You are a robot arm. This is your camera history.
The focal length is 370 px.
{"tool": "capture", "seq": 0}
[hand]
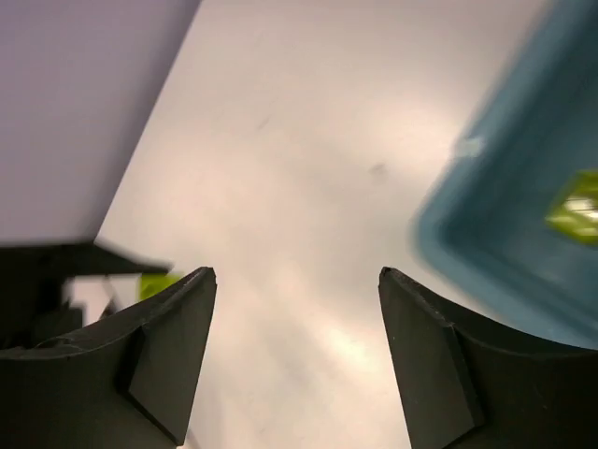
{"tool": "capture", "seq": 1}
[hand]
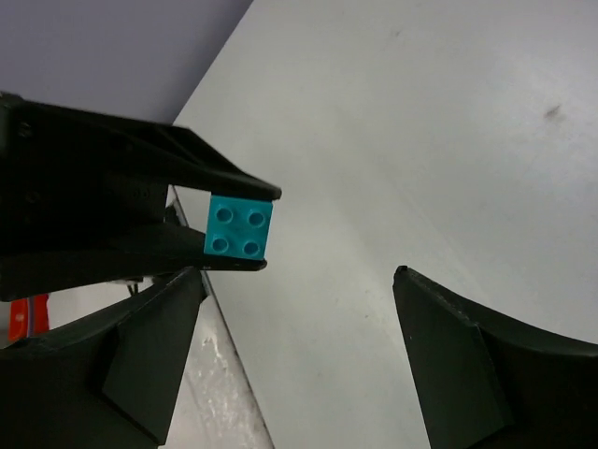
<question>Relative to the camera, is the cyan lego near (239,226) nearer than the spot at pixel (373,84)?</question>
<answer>Yes</answer>
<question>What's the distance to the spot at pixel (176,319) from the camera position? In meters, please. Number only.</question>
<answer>0.121</answer>
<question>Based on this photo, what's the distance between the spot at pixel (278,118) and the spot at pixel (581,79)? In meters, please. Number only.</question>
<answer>0.339</answer>
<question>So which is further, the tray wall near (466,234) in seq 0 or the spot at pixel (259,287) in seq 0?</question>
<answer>spot at pixel (259,287) in seq 0</answer>
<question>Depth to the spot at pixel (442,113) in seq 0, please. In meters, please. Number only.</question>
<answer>0.358</answer>
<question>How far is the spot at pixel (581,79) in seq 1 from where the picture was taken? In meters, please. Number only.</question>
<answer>0.293</answer>
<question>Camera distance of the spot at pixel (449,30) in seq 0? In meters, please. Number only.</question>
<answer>0.365</answer>
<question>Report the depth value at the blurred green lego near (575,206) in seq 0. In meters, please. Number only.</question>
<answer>0.266</answer>
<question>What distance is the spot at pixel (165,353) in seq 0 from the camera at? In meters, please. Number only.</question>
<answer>0.097</answer>
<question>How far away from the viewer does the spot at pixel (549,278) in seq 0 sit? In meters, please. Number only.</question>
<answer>0.282</answer>
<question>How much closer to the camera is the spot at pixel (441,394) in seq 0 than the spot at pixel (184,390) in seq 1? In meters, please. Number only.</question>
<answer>0.469</answer>
